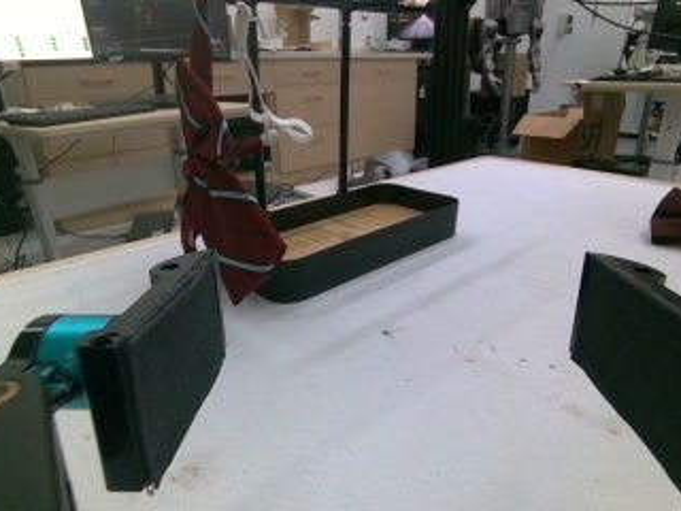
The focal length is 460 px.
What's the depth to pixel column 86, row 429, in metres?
0.204 meters.

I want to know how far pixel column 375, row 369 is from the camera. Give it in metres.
0.236 meters.

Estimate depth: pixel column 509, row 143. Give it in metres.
About 3.891 meters.

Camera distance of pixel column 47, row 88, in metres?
I'd say 2.102 meters.

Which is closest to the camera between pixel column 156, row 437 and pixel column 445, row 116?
Pixel column 156, row 437 is closer.

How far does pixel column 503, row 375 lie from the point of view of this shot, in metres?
Its depth is about 0.228 meters.

